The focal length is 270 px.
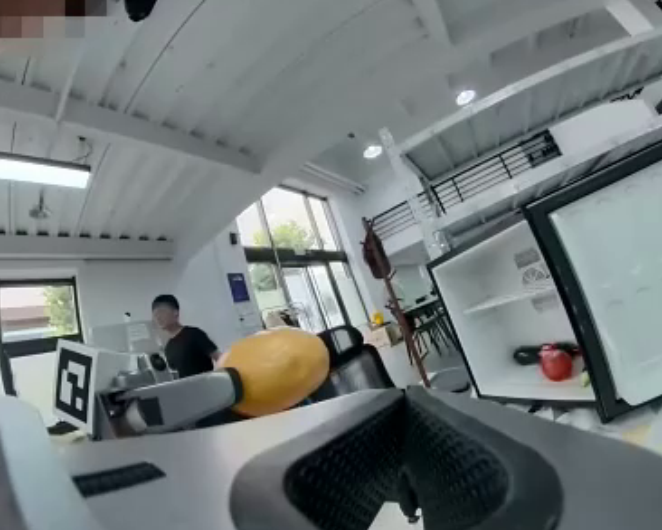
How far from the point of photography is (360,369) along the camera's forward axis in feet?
4.532

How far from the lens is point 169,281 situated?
336.1 centimetres

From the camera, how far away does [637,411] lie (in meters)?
0.275

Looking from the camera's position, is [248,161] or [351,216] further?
[351,216]

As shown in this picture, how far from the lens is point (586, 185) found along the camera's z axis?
322 mm

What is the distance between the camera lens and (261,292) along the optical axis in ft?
14.993

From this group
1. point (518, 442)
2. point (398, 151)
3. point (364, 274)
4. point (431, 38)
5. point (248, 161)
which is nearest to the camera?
point (518, 442)

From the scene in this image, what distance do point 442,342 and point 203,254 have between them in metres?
3.716

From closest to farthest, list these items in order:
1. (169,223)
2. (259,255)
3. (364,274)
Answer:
1. (169,223)
2. (259,255)
3. (364,274)

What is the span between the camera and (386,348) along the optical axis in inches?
196.80

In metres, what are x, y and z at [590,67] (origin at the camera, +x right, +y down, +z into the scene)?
(1.147, -0.949, 0.714)

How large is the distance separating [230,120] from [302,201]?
4.261 meters

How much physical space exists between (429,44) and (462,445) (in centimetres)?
230.7

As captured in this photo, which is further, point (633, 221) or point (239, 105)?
point (239, 105)

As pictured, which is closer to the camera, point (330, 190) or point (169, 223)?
point (169, 223)

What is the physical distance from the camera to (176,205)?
2839 millimetres

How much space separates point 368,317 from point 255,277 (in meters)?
2.689

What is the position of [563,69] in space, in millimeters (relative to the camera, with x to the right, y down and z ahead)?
(947, -866, 730)

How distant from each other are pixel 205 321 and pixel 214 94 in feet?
8.948

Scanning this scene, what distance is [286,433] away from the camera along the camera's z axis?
0.242 ft

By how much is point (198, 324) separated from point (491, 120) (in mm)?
3723

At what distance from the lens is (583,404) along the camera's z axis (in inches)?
14.89

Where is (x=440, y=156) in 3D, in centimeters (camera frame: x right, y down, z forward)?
(59.2, -61.7, 137.3)
